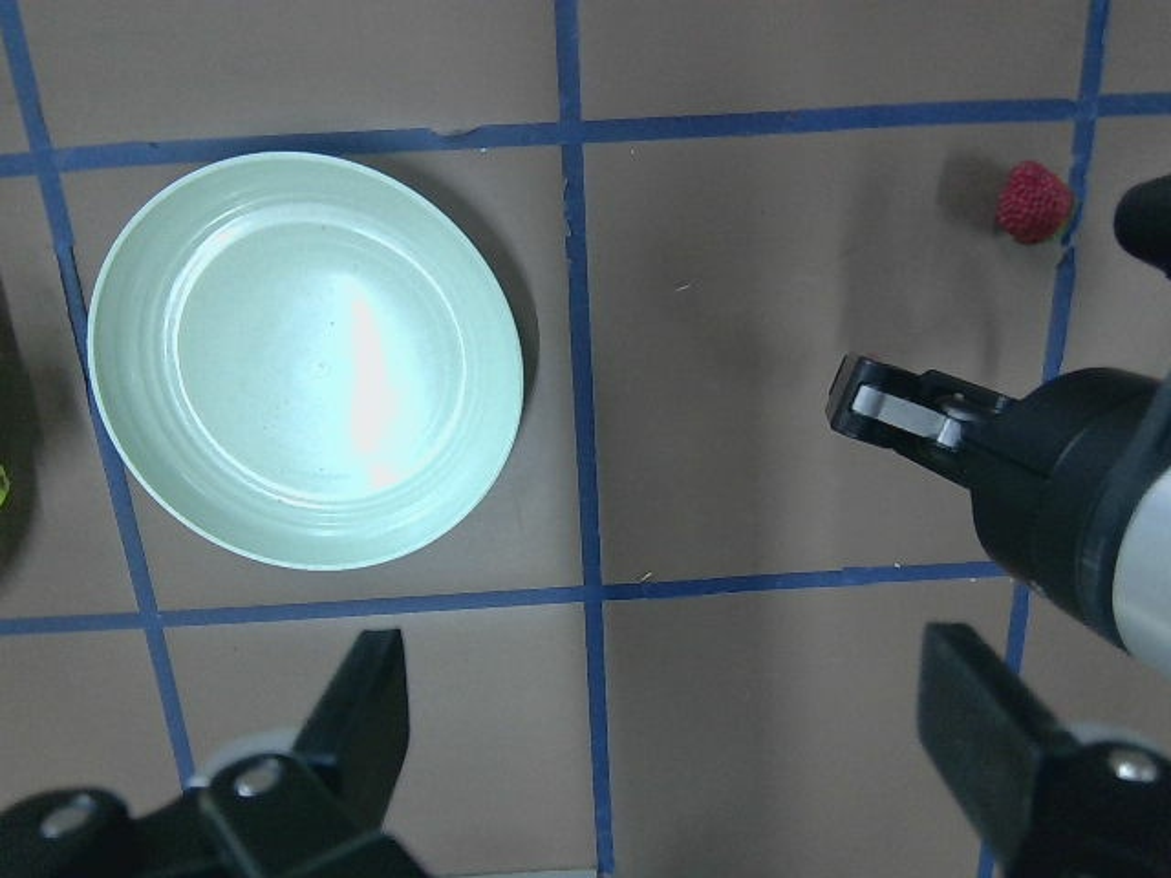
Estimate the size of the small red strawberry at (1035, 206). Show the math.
Physical span ~ 3.1 cm
Opposite edges: (1003, 190), (1067, 222)
Apparent span = sqrt((1067 - 1003)**2 + (222 - 190)**2) = 72 px
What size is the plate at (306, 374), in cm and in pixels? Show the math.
Physical span ~ 19.7 cm
Opposite edges: (90, 361), (520, 361)
Apparent span = 520 - 90 = 430 px
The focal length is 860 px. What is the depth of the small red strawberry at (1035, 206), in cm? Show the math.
Depth = focal length * physical span / apparent span = 860 * 3.1 / 72 = 37.0 cm
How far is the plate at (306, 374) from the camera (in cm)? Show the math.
Depth = focal length * physical span / apparent span = 860 * 19.7 / 430 = 39.4 cm
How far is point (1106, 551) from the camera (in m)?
0.206
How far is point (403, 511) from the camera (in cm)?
43.4
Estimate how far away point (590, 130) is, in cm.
39.2
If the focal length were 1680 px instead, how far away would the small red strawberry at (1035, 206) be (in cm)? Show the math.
Depth = focal length * physical span / apparent span = 1680 * 3.1 / 72 = 72.3 cm
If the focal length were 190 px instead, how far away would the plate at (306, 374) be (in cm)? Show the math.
Depth = focal length * physical span / apparent span = 190 * 19.7 / 430 = 8.7 cm
